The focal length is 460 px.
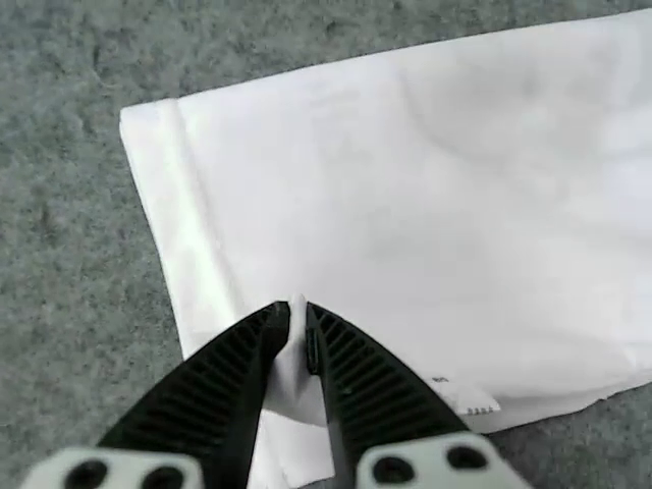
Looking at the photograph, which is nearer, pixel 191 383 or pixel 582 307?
pixel 191 383

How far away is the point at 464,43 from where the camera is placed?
0.184 m

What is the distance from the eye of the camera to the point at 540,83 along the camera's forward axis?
7.21 inches

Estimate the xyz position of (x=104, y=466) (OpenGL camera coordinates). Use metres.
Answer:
(-0.033, -0.035, -0.072)

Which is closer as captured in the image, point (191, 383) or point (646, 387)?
point (191, 383)

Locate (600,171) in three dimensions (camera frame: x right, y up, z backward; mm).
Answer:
(110, 26, -179)

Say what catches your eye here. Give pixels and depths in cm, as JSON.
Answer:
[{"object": "white shirt", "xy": [408, 195], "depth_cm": 17.6}]

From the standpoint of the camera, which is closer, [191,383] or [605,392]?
[191,383]

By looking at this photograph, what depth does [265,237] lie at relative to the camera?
173mm

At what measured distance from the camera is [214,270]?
16.9 cm

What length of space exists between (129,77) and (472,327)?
0.160 metres

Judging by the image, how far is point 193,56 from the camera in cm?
18.3

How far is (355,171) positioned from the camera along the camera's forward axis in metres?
0.177

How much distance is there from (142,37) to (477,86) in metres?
0.133

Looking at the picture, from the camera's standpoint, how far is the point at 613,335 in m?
0.165

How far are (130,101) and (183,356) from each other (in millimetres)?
99

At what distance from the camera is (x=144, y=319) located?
16.9cm

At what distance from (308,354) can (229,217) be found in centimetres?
7.3
